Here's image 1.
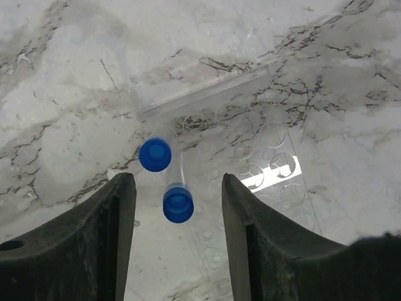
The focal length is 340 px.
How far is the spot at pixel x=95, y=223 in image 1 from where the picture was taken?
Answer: 0.090 metres.
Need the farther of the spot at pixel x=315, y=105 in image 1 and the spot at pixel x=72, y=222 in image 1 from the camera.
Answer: The spot at pixel x=315, y=105 in image 1.
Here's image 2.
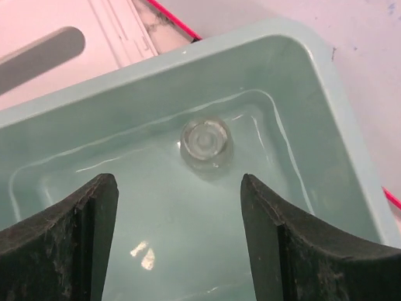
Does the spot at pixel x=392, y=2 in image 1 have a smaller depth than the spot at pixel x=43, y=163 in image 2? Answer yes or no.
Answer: Yes.
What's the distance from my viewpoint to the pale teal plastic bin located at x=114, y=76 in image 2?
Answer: 0.203 metres.
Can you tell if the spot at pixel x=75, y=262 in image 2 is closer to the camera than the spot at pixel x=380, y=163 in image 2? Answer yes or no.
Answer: Yes.
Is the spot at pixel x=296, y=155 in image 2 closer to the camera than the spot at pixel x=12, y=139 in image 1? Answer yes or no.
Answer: No.
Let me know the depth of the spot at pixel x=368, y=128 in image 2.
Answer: 0.280 metres.
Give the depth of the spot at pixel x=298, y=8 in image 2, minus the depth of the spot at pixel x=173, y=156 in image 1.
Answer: 0.043 metres.
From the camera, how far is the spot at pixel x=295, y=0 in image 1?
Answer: 0.206 metres.
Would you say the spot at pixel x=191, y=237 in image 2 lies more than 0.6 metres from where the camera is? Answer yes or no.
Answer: No.
